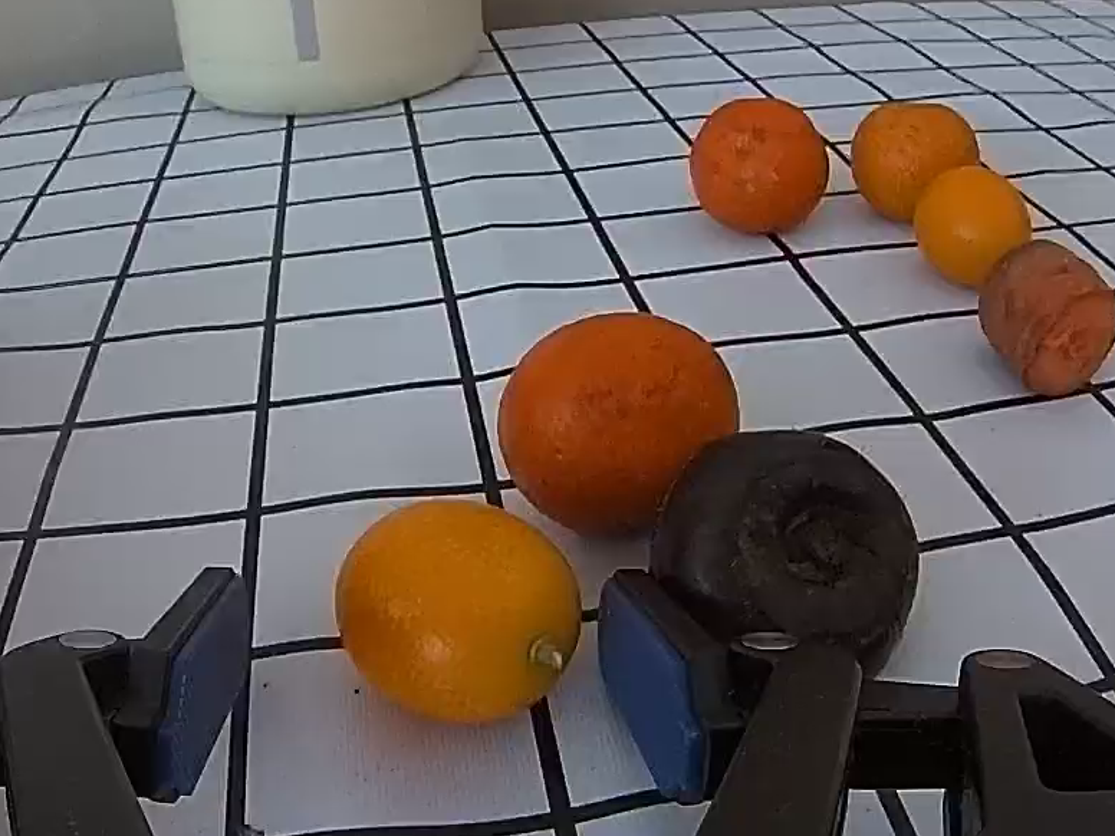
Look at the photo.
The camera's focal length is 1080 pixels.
(1) After mirroring the image left-to-right, would the carrot stub at (1051, 313) sit to the left or right of the small yellow-orange citrus fruit at (461, 615)?
A: left B: right
Solution: A
(2) If the dark round fruit at (792, 550) slides right in the image, does the sideways gap between it and the carrot stub at (1051, 313) get smaller?
A: no B: yes
Solution: B
(3) A sideways reach starts at the small yellow-orange citrus fruit at (461, 615) and ends at the dark round fruit at (792, 550). Which image direction is that, left or right?
A: right B: left
Solution: A
(4) In a depth map coloured red for near and blue for far, would the small yellow-orange citrus fruit at (461, 615) be bluer than the carrot stub at (1051, 313)?
A: no B: yes
Solution: A
